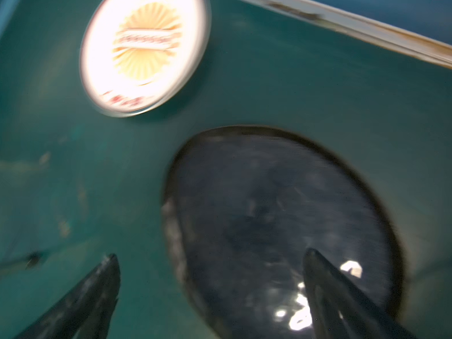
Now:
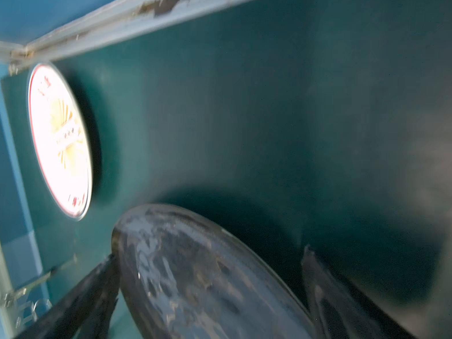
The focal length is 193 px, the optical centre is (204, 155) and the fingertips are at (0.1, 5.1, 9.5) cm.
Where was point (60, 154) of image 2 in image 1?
[120, 50]
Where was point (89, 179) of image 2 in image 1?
[170, 89]
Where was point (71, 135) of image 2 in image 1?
[154, 43]
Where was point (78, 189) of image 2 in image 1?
[131, 91]
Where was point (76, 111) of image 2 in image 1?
[196, 29]
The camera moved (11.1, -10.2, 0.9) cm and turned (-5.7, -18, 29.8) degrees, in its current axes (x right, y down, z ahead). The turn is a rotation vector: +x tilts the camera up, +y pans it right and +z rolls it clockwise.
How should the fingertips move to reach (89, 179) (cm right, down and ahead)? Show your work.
Same point in image 1: (170, 89)
Lens distortion: small
Without the rotation = (170, 89) rotated by (5.7, 18, -29.8) degrees = (195, 81)
Shift in x = 195 - 89 = 106 px
Pixels from centre = 195 - 204 = -9 px
Depth = (focal length * move right - pixels from centre * move ahead) / shift = (193 * 11.1 - (-9) * 0.9) / 106 = (2142.3 - (-8.1)) / 106 = 2150.4 / 106 = 20.3 cm
Right of the camera ≈ -12.2 cm
Down from the camera ≈ 2.3 cm
From the fingertips = (right, down, depth) - fingertips = (-12.2, 2.3, 20.3) - (0.1, 5.1, 9.5) = (-12.3, -2.8, 10.8) cm
Between the fingers? no
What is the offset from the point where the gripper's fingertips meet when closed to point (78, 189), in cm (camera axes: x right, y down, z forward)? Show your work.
Same point in image 1: (131, 91)
Lens distortion: small
Without the rotation = (131, 91) rotated by (5.7, 18, -29.8) degrees = (166, 104)
Shift in x = 166 - 78 = 88 px
Pixels from centre = 166 - 204 = -38 px
Depth = (focal length * move right - pixels from centre * move ahead) / shift = (193 * 11.1 - (-38) * 0.9) / 88 = (2142.3 - (-34.2)) / 88 = 2176.5 / 88 = 24.7 cm
Right of the camera ≈ -16.3 cm
Down from the camera ≈ 4.0 cm
From the fingertips = (right, down, depth) - fingertips = (-16.3, 4.0, 24.7) - (0.1, 5.1, 9.5) = (-16.4, -1.1, 15.2) cm
Between the fingers? no
